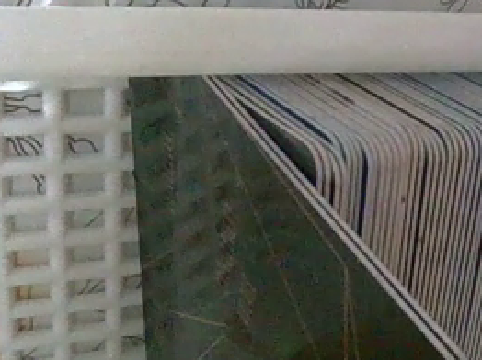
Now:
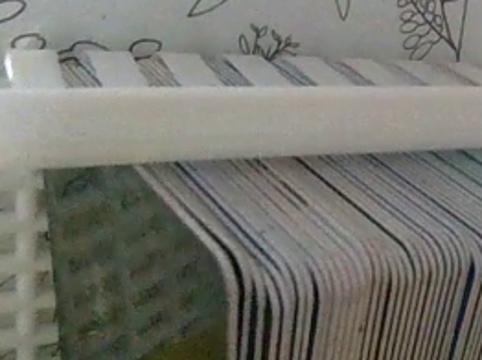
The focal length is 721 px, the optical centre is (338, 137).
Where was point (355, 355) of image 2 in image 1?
[403, 218]
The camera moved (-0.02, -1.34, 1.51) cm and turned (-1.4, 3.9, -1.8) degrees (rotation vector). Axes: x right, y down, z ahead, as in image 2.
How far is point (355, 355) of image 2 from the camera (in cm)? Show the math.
In image 1: (403, 218)
Lens distortion: small
Corrected for the turn = (403, 218) rotated by (1.4, -3.9, 1.8) degrees = (351, 201)
Shift in y = 201 - 355 = -154 px
Pixels from centre = 201 - 137 = 64 px
Depth = (focal length * move down - pixels from centre * move ahead) / shift = (721 * (-1.34) - 64 * 1.51) / (-154) = (-966.14 - 96.64) / (-154) = -1062.78 / (-154) = 6.9 cm
